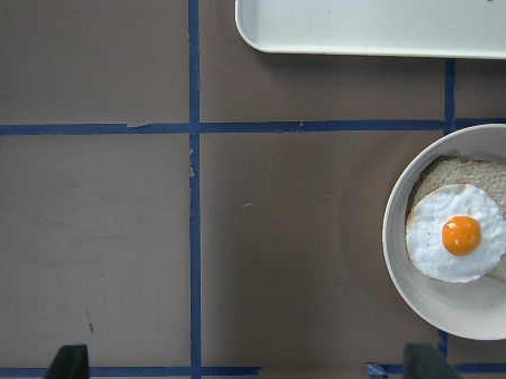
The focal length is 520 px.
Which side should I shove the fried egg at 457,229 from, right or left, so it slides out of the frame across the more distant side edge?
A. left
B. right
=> B. right
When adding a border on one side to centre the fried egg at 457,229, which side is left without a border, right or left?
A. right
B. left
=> B. left
